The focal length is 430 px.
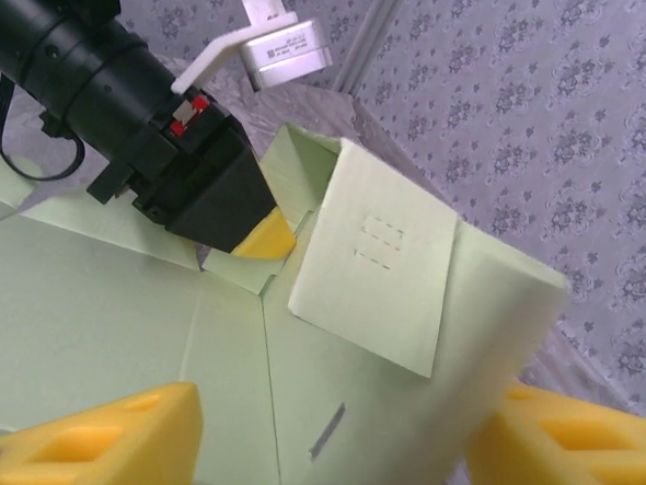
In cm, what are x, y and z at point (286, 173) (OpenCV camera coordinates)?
(-2.1, -3.9, 24.2)

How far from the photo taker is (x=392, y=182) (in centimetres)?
8.7

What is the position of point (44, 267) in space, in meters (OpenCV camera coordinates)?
(-0.120, 0.011, 0.182)

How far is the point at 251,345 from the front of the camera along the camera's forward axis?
0.208 metres

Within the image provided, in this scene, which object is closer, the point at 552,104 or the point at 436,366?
the point at 436,366

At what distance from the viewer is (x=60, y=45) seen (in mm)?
186

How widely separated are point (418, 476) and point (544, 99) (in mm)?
606

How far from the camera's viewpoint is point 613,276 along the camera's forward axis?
50.9 cm

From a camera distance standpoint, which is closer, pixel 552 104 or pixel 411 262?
pixel 411 262

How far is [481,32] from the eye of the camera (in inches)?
25.09

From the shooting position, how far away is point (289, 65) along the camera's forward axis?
0.202 m

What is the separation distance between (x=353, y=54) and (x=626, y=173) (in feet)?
1.707

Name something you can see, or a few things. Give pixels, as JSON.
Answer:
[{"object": "slit", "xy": [326, 429]}]

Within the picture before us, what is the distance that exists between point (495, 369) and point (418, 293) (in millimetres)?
18

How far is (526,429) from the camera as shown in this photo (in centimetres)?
6.6

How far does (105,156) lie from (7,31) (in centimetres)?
6.3

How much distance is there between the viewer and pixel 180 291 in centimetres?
21.9

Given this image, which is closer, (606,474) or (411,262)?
(606,474)
